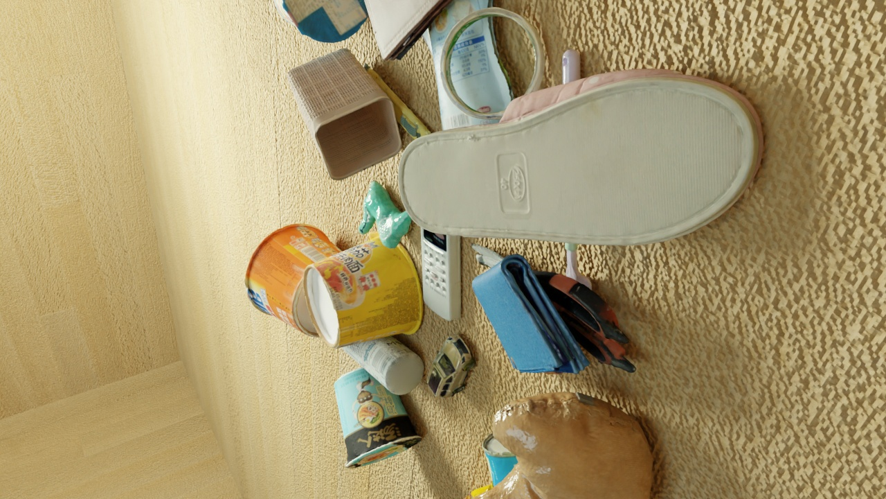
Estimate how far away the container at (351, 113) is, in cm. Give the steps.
Opposite edges: (323, 56), (372, 165)
Physical size across the view ≈ 13.5 cm
Size in the image = √((372 - 323)² + (165 - 56)²) = 120 px
Focal length ≈ 640 px
Distance = focal length × physical size / size in the image = 640 × 13.5 / 120 = 72.0 cm
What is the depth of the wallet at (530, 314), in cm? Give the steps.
Opposite edges: (504, 257), (576, 374)
Physical size across the view ≈ 11.6 cm
Size in the image = √((576 - 504)² + (374 - 257)²) = 137 px
Distance = focal length × physical size / size in the image = 640 × 11.6 / 137 = 54.2 cm
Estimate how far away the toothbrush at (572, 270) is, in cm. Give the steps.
Opposite edges: (566, 50), (579, 281)
Physical size across the view ≈ 17.8 cm
Size in the image = √((579 - 566)² + (281 - 50)²) = 231 px
Distance = focal length × physical size / size in the image = 640 × 17.8 / 231 = 49.3 cm
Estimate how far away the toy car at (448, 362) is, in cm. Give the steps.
Opposite edges: (461, 337), (435, 395)
Physical size across the view ≈ 7.3 cm
Size in the image = √((461 - 435)² + (395 - 337)²) = 64 px
Distance = focal length × physical size / size in the image = 640 × 7.3 / 64 = 73.0 cm
